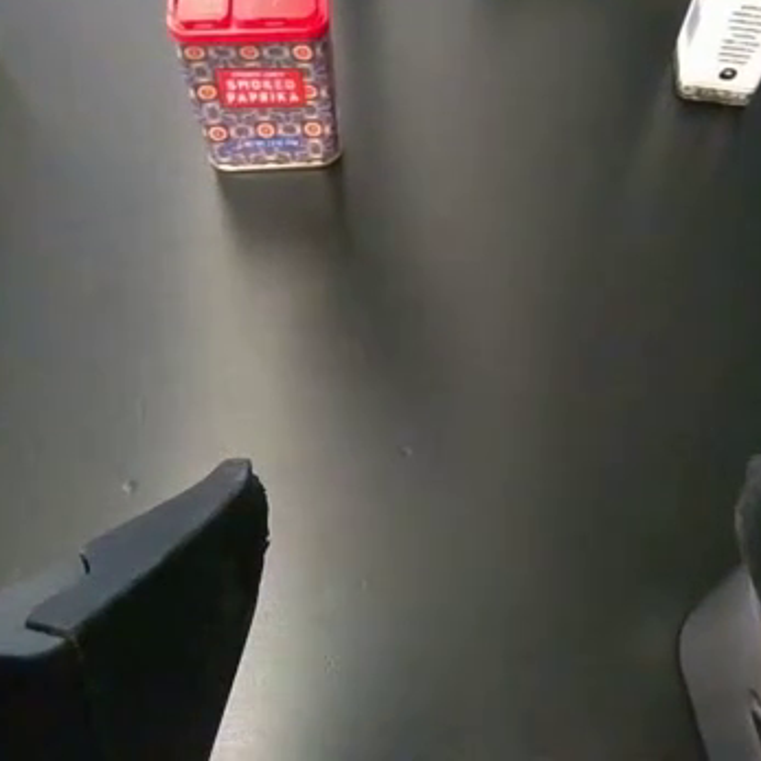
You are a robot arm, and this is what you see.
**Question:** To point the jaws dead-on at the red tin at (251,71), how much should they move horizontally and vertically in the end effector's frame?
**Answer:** 0.091 m to the left, 0.074 m up

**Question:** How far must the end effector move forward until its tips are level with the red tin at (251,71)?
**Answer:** 0.236 m

